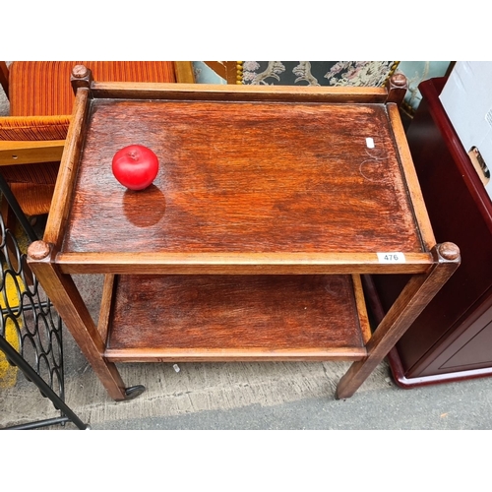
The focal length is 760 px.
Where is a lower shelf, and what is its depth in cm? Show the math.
Pixel: (235, 318)
Edge pixels: (101, 318), (367, 320)
Apparent size = √((367 - 101)² + (320 - 318)²) = 266 px
Physical size ≈ 56.9 cm
Distance from the camera = focal length × physical size / apparent size = 760 × 56.9 / 266 = 162.6 cm
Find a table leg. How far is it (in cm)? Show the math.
Pixel: (77, 318)
Edge pixels: (31, 243), (126, 399)
Apparent size = √((126 - 31)² + (399 - 243)²) = 183 px
Physical size ≈ 32.8 cm
Distance from the camera = focal length × physical size / apparent size = 760 × 32.8 / 183 = 136.2 cm
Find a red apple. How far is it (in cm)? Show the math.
Pixel: (135, 166)
Edge pixels: (113, 158), (156, 174)
Apparent size = √((156 - 113)² + (174 - 158)²) = 46 px
Physical size ≈ 7.9 cm
Distance from the camera = focal length × physical size / apparent size = 760 × 7.9 / 46 = 130.5 cm
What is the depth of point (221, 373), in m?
1.905
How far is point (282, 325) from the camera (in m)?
1.635
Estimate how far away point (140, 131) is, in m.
1.441
